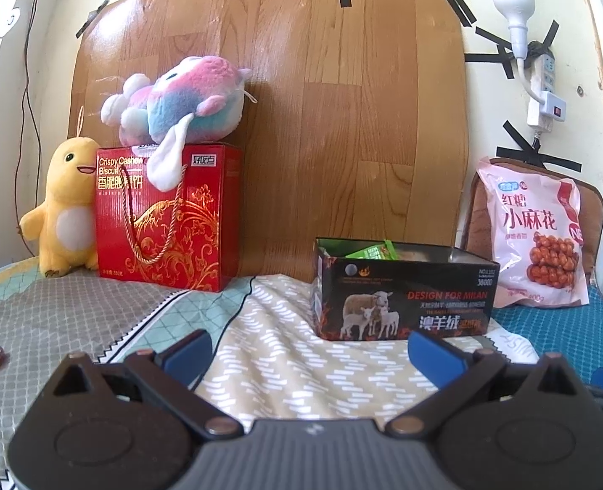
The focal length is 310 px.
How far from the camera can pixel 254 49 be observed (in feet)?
1.45

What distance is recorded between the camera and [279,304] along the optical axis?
37.1 cm

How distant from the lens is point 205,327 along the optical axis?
11.92 inches

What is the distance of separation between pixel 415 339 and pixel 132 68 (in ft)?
2.01

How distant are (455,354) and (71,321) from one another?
351mm

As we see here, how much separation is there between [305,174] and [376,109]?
0.15 m

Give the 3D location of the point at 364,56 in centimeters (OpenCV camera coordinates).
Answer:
(9.7, -30.2, 42.8)

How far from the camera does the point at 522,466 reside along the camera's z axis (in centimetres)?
3.7

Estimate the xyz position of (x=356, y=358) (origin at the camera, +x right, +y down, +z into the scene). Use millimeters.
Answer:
(49, 102, 265)

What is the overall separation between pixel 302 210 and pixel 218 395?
339 millimetres

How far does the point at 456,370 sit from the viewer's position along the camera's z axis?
0.295 feet

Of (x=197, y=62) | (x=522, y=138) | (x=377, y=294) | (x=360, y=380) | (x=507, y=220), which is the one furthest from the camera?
(x=522, y=138)

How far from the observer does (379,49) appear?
0.42 m

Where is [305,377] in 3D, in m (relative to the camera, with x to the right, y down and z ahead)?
(0.002, 0.102, 0.225)

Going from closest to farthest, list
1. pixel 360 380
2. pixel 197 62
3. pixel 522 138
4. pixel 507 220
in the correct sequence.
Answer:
pixel 360 380 < pixel 197 62 < pixel 507 220 < pixel 522 138

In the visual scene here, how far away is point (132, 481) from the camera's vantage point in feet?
0.13

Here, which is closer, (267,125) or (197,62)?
(197,62)

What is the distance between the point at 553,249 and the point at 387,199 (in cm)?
27.9

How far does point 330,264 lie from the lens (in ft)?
0.94

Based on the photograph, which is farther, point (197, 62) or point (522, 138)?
point (522, 138)

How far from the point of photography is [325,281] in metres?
0.29

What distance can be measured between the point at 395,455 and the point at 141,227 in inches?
17.01

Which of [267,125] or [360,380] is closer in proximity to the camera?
[360,380]
